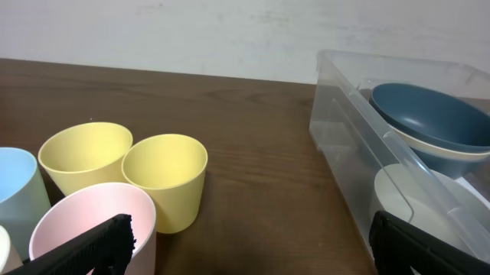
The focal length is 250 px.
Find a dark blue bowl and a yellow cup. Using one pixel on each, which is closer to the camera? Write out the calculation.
Dark blue bowl: at (427, 114), depth ≈ 40.5 cm
Yellow cup: at (165, 160), depth ≈ 27.4 cm
Depths: 27.4 < 40.5
Answer: yellow cup
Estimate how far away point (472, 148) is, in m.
0.284
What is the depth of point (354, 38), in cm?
56.0
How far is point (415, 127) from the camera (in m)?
0.409
